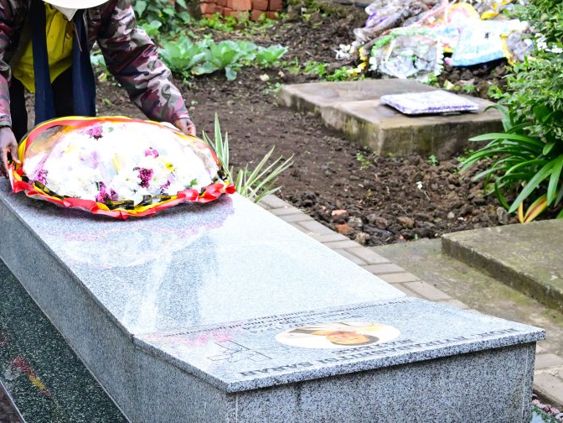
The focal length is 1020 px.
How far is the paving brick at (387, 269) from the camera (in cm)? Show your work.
Opposite edges: (363, 266), (405, 270)
True span ≈ 17.9 cm
Apparent span = sqrt((405 - 363)^2 + (270 - 266)^2) = 42 px
Depth = focal length * true span / apparent span = 1020 * 17.9 / 42 = 434.7 cm
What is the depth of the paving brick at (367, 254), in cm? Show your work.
Opposite edges: (349, 249), (389, 261)
True span ≈ 18.4 cm
Apparent span = sqrt((389 - 349)^2 + (261 - 249)^2) = 42 px
Depth = focal length * true span / apparent span = 1020 * 18.4 / 42 = 446.9 cm
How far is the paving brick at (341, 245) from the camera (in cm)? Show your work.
Opposite edges: (322, 242), (360, 245)
True span ≈ 17.5 cm
Apparent span = sqrt((360 - 322)^2 + (245 - 242)^2) = 38 px
Depth = focal length * true span / apparent span = 1020 * 17.5 / 38 = 469.7 cm
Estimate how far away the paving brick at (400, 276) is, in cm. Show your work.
Opposite edges: (376, 274), (418, 278)
True span ≈ 17.8 cm
Apparent span = sqrt((418 - 376)^2 + (278 - 274)^2) = 42 px
Depth = focal length * true span / apparent span = 1020 * 17.8 / 42 = 432.3 cm
